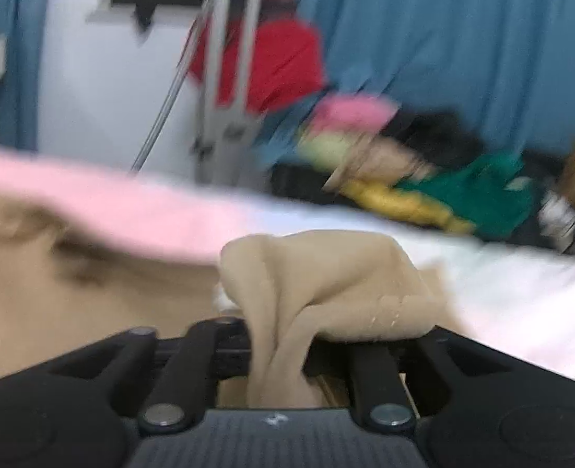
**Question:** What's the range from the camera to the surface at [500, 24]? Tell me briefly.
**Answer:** Roughly 113.7 cm from the viewpoint.

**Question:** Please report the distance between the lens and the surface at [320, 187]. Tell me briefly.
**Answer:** 98.8 cm, roughly.

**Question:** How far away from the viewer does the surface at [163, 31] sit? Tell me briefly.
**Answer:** Roughly 124.7 cm from the viewpoint.

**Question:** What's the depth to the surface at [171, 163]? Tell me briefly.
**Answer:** 143.6 cm, roughly.

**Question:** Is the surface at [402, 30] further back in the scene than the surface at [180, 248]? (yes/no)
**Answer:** yes

